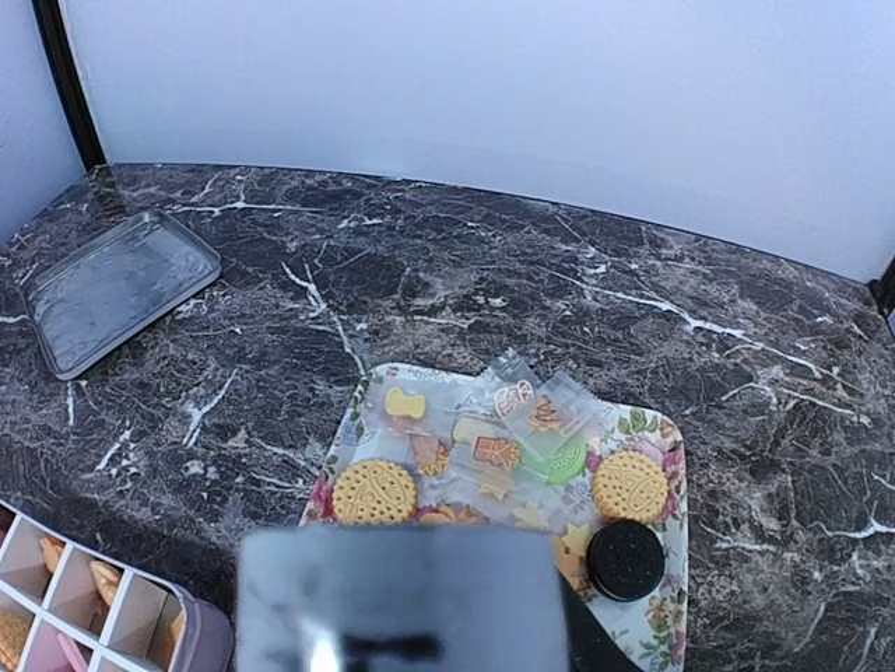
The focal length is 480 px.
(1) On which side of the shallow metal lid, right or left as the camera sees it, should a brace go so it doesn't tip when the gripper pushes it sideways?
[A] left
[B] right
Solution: A
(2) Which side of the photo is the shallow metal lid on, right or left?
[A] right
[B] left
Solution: B
